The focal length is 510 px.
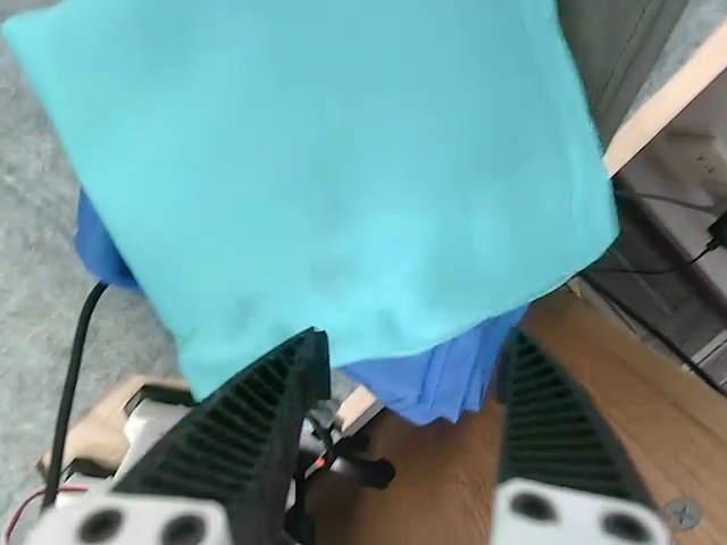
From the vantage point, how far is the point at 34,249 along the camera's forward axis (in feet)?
0.724

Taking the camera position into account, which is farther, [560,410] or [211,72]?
[211,72]

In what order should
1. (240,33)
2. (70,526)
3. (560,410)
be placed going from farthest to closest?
(240,33), (560,410), (70,526)

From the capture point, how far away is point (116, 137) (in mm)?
187

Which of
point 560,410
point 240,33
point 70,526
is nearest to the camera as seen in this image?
point 70,526

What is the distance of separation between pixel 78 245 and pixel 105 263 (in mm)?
12

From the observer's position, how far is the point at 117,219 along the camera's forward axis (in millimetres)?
194

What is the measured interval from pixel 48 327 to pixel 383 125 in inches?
6.82

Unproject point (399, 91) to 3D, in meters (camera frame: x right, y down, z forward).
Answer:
(0.015, -0.062, 0.183)

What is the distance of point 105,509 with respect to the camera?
7.4 cm

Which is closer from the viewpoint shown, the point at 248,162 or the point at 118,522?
the point at 118,522

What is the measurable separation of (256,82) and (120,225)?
74mm

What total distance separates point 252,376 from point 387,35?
0.422 ft

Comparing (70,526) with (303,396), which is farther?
(303,396)

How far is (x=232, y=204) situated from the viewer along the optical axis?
0.638 feet

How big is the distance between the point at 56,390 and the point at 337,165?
0.172m

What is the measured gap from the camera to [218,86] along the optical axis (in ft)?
0.606

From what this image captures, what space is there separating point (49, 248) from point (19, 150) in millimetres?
41

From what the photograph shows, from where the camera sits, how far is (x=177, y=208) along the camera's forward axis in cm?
19.4

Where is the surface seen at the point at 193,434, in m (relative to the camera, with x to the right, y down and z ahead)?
(-0.030, 0.031, 0.094)

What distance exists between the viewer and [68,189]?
0.700ft

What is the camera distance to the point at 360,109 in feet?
0.609

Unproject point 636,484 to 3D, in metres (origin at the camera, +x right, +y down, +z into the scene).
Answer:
(0.043, 0.034, 0.080)
